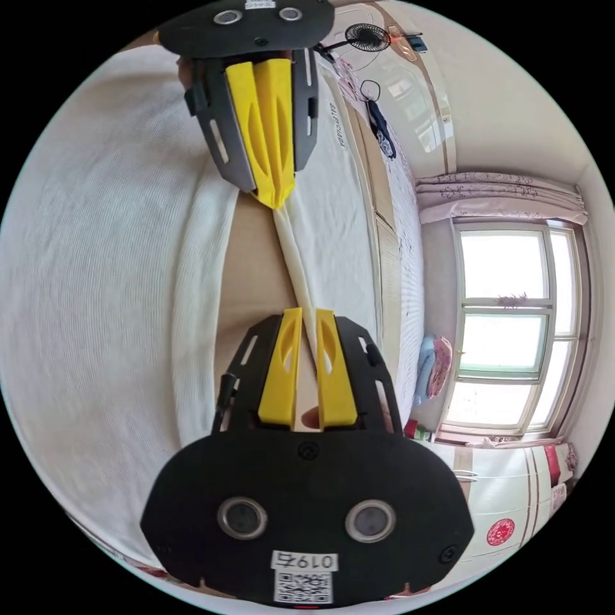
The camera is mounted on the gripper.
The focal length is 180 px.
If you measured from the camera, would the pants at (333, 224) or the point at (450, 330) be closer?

The pants at (333, 224), I think.

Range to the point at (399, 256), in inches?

I'd say 33.5 in.

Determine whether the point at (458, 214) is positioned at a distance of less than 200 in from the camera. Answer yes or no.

yes

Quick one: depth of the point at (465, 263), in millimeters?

The depth is 2175 mm.

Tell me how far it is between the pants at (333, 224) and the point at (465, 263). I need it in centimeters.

Straight line: 311.2 cm.

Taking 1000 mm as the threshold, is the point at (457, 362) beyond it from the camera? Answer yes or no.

yes

